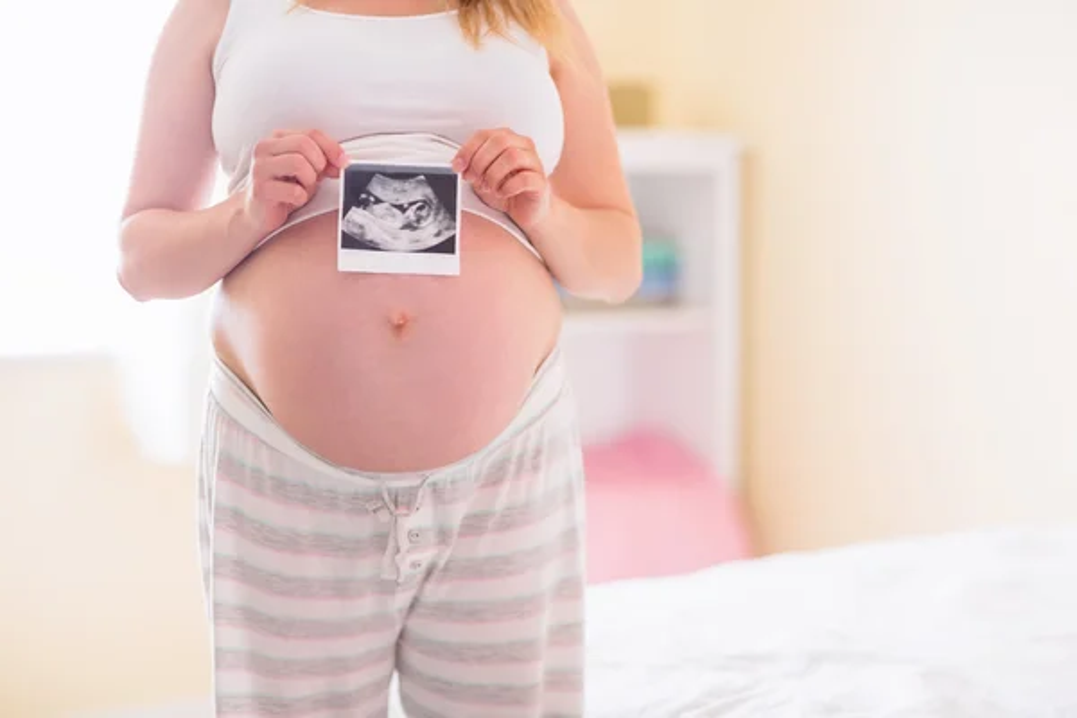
### need width of the ultrasound photo at 399,219
A rough figure will do. Write numbers in words.
Eleven centimetres.

